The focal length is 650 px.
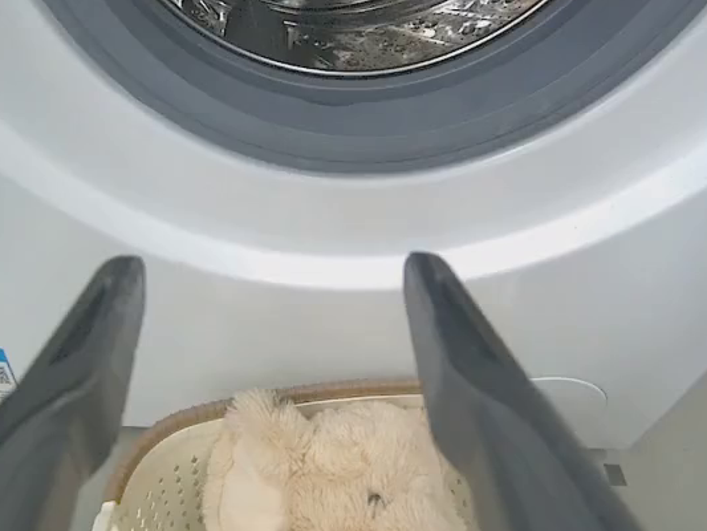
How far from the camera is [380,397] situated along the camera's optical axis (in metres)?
0.473

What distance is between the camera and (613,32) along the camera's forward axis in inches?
12.87

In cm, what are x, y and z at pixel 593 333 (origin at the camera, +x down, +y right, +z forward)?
(4.7, 16.4, 47.0)

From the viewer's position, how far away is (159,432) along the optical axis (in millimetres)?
416

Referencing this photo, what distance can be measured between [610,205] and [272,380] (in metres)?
0.267

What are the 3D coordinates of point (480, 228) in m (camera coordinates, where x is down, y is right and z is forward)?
(-0.023, 0.077, 0.412)

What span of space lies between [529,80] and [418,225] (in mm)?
107

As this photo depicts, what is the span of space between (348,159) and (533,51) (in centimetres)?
12.1

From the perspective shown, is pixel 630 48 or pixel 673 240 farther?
pixel 673 240

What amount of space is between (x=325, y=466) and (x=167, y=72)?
0.249 m

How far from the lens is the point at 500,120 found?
35.3 cm

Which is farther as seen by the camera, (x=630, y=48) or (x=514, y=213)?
(x=514, y=213)

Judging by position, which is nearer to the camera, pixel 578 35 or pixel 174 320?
pixel 578 35

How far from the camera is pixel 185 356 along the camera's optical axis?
469mm

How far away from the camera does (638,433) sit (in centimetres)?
59.2

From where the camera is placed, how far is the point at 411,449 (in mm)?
418

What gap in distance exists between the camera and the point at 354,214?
40.0 cm

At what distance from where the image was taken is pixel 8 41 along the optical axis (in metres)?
0.302

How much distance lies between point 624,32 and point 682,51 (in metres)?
0.034

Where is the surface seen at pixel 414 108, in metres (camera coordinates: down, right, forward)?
(-0.092, 0.033, 0.378)

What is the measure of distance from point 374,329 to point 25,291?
0.234 m
